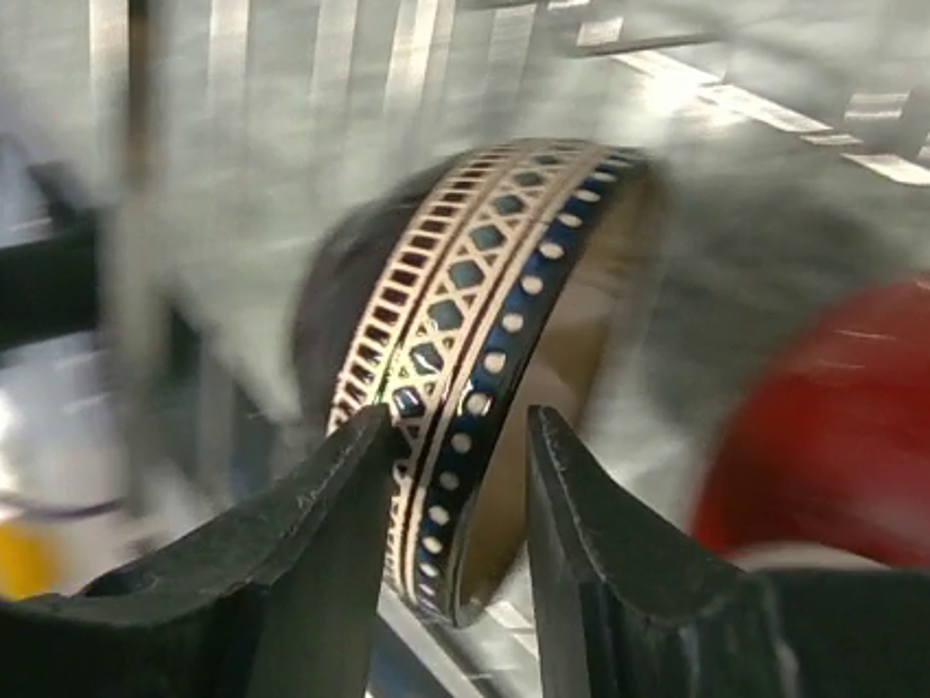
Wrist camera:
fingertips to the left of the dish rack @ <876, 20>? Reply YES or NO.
YES.
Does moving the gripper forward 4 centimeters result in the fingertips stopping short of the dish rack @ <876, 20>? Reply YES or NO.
YES.
